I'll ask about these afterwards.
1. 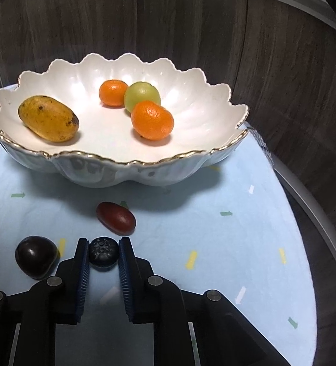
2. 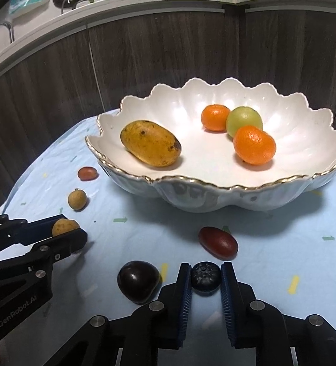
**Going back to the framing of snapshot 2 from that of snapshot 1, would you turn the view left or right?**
left

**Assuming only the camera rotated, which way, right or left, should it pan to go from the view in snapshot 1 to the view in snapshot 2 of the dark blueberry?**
left

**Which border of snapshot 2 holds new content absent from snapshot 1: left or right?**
left

